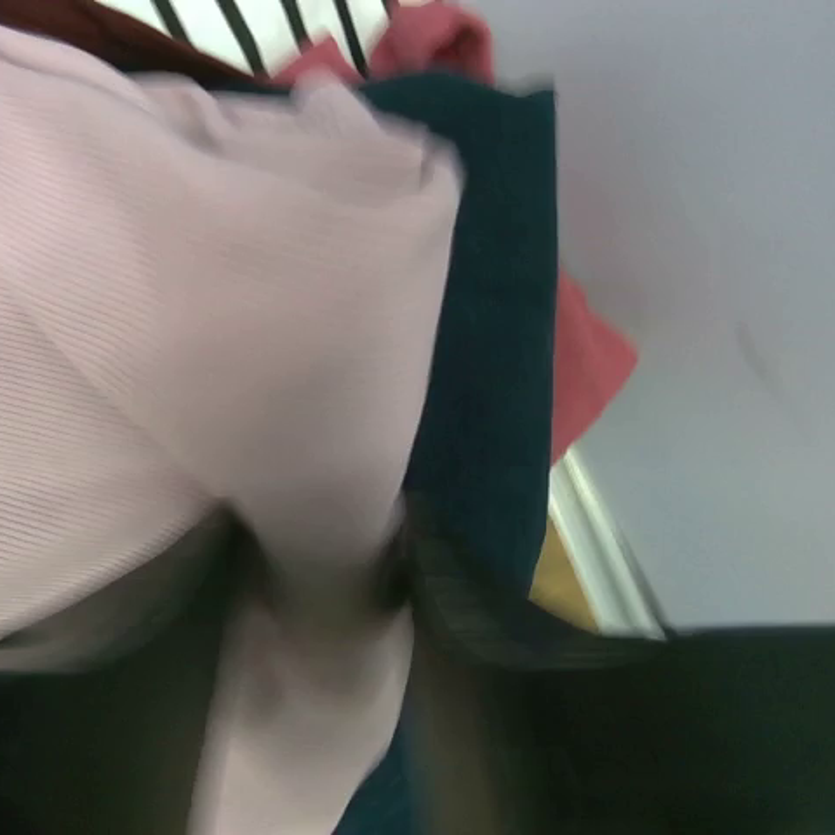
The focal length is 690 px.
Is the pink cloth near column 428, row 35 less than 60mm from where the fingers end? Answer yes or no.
No.
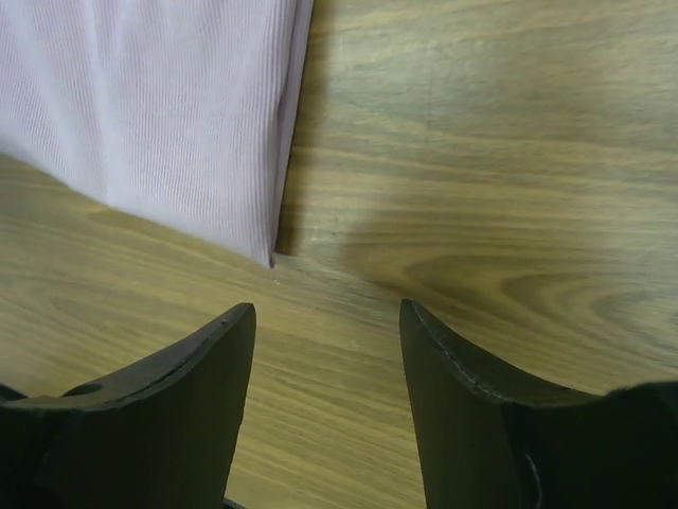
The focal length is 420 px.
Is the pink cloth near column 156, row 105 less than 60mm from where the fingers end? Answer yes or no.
No.
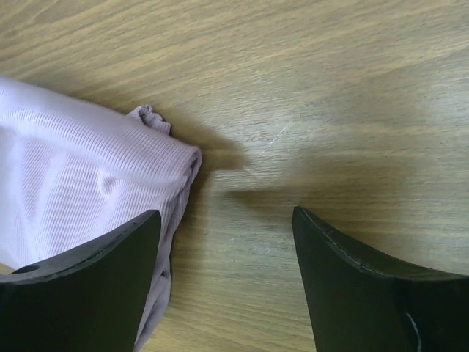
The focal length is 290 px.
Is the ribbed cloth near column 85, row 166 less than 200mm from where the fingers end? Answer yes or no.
Yes.
